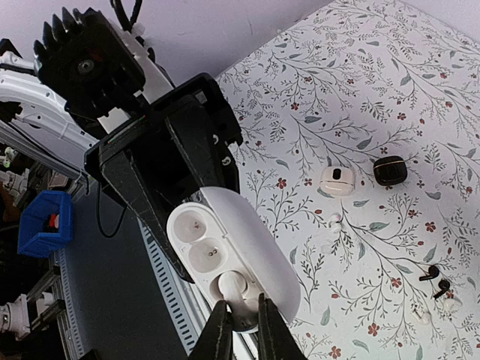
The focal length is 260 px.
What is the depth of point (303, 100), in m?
0.48
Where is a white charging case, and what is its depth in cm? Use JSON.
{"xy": [219, 238], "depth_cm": 10.6}
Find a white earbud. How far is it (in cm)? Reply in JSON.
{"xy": [232, 283], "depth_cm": 9.7}
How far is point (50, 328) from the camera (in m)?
0.55
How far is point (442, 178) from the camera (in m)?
0.31
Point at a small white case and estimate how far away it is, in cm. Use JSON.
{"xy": [337, 180], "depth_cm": 36.9}
